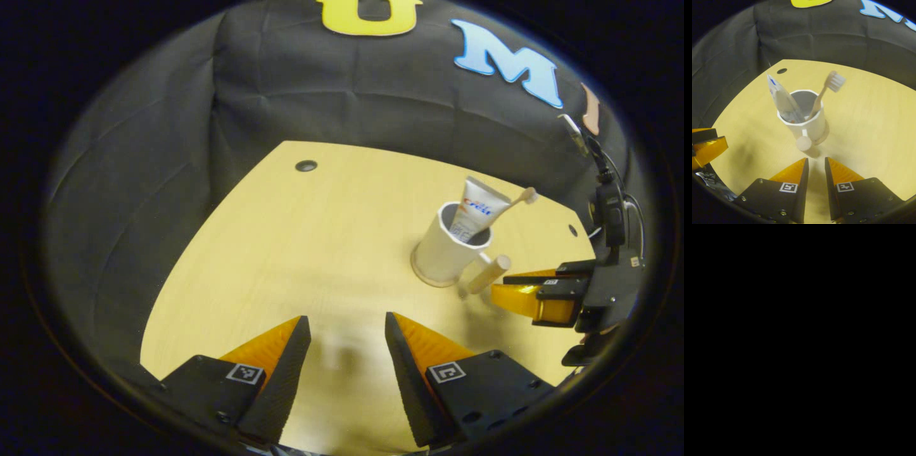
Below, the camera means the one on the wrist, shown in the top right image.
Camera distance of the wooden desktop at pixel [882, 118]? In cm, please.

The camera is 21.2 cm from the wooden desktop at pixel [882, 118].

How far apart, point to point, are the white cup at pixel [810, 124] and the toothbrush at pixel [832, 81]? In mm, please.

It comes to 80 mm.

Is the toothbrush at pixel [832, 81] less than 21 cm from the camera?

Yes.

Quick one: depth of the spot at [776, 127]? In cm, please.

Around 26.4 cm.

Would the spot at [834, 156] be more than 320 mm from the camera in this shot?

No.

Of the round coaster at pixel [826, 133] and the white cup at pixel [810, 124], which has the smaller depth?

The closer one is the white cup.

